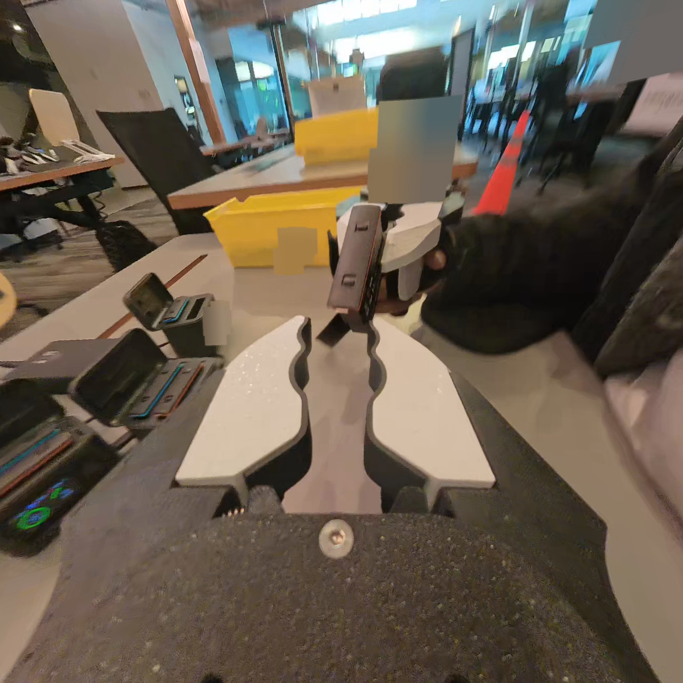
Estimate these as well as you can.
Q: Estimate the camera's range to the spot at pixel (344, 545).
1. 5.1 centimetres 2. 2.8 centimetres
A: 1
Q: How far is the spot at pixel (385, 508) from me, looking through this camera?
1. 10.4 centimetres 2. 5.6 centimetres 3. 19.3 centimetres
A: 3
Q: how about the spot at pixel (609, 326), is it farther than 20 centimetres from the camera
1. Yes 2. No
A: 1
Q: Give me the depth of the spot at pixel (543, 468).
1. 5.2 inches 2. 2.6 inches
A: 2
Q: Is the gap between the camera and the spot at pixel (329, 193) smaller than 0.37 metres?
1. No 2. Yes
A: 1
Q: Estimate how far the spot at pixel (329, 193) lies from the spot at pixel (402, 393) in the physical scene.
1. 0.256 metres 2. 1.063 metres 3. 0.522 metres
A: 3
